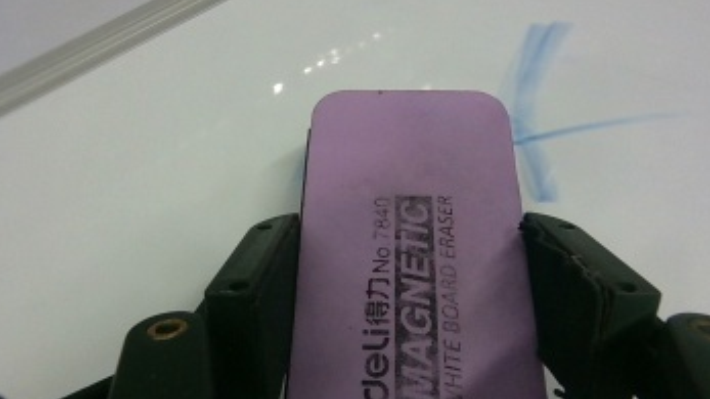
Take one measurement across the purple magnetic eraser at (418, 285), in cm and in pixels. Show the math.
Physical size ≈ 4.4 cm
Opposite edges: (297, 285), (526, 285)
Size in the image = 526 - 297 = 229 px
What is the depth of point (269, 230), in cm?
8.9
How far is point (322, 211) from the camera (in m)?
0.092
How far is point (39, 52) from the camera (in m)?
0.180
